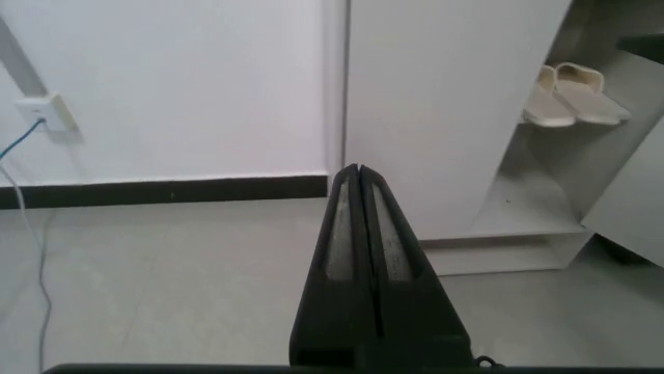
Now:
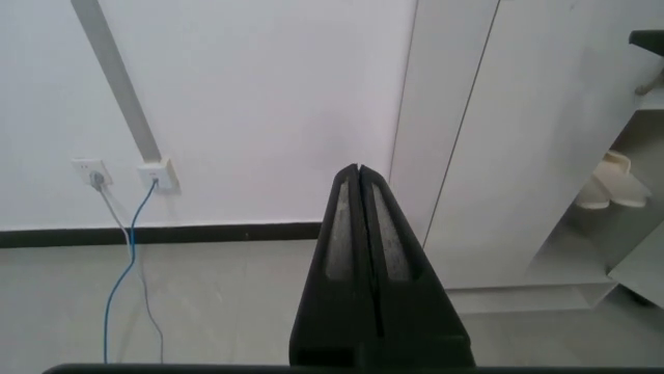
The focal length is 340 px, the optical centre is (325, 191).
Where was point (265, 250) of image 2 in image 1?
[191, 214]
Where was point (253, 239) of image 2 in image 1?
[178, 201]
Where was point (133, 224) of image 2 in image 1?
[30, 182]
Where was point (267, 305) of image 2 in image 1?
[183, 273]
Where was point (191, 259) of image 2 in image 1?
[103, 223]
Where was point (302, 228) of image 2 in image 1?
[236, 185]
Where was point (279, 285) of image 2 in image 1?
[202, 250]
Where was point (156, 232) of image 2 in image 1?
[62, 192]
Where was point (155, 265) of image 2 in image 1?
[59, 231]
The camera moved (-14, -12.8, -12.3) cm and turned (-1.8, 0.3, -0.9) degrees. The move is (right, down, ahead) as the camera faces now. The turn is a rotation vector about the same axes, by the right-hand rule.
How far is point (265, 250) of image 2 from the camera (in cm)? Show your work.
Match in image 1: (191, 214)
Lens distortion: small
Without the rotation = (191, 214) rotated by (1.8, -0.3, 0.9) degrees = (189, 201)
Parallax in x = 189 - 265 = -76 px
Pixels from centre = 189 - 325 = -136 px
Depth = (focal length × move right - pixels from centre × move ahead) / parallax = (340 × (-14) - (-136) × (-12.3)) / (-76) = (-4760 - 1672.8) / (-76) = -6432.8 / (-76) = 84.6 cm
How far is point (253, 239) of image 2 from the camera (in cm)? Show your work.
Match in image 1: (178, 201)
Lens distortion: small
Without the rotation = (178, 201) rotated by (1.8, -0.3, 0.9) degrees = (176, 188)
Parallax in x = 176 - 253 = -77 px
Pixels from centre = 176 - 325 = -149 px
Depth = (focal length × move right - pixels from centre × move ahead) / parallax = (340 × (-14) - (-149) × (-12.3)) / (-77) = (-4760 - 1832.7) / (-77) = -6592.7 / (-77) = 85.6 cm
